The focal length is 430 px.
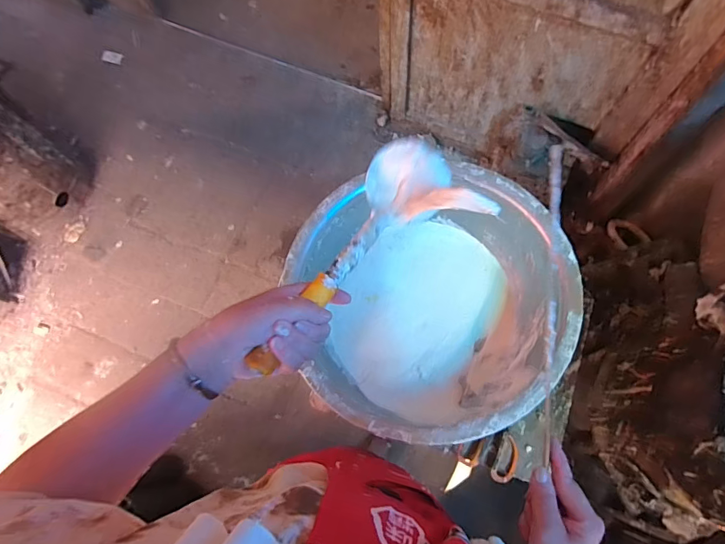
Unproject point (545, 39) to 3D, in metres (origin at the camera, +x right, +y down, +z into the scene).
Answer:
(0.445, -0.554, 1.088)

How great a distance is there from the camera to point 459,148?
1536 mm

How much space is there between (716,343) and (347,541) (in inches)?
23.62

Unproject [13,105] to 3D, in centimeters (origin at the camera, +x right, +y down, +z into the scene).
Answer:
(-98.5, -46.1, 132.2)

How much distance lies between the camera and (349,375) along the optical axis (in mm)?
828

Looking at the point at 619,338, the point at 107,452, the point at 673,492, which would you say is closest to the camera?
the point at 107,452

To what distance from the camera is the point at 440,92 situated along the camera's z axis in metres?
1.394

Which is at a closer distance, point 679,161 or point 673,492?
point 673,492

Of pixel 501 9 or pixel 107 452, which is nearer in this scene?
pixel 107 452

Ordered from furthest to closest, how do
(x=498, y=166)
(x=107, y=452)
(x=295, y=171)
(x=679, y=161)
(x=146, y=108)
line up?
(x=146, y=108) → (x=295, y=171) → (x=498, y=166) → (x=679, y=161) → (x=107, y=452)

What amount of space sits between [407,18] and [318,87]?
53.7cm

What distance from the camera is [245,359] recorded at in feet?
1.203

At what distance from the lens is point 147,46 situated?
189.0 centimetres

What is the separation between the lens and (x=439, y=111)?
57.56 inches

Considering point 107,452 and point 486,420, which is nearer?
point 107,452

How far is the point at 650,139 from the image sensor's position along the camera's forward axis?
1.070m

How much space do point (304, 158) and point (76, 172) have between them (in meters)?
0.776

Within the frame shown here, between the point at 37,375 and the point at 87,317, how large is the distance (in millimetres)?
263

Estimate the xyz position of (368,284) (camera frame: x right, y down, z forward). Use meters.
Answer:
(0.015, 0.031, 0.907)

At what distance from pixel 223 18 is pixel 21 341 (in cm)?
145.8

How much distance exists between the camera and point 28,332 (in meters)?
1.498

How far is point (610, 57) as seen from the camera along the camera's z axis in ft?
3.460

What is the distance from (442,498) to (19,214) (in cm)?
160.0
